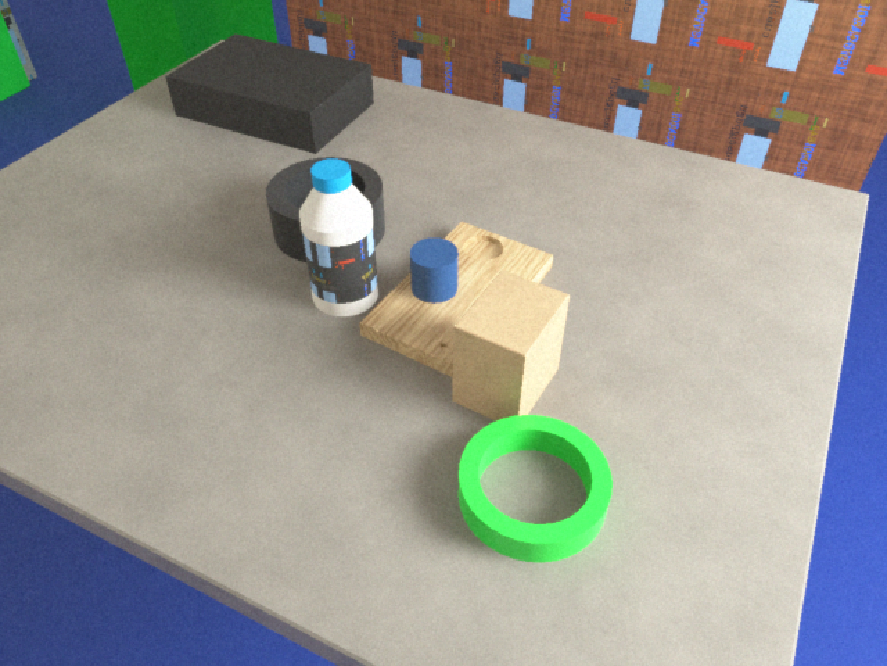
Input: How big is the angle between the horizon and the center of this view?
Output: 45°.
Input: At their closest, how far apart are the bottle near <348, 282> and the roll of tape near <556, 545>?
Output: 0.18 metres.
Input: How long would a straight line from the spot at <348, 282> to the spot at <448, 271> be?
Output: 0.08 metres.
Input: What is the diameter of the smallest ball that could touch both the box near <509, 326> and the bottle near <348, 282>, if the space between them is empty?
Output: 0.12 metres.
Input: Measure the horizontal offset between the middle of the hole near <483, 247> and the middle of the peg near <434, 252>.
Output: 0.07 metres.
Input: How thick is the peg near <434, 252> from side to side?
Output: 0.04 metres.
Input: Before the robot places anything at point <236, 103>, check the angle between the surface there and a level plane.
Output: 90°.
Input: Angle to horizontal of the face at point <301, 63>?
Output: 0°.
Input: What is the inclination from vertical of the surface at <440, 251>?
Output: 90°.
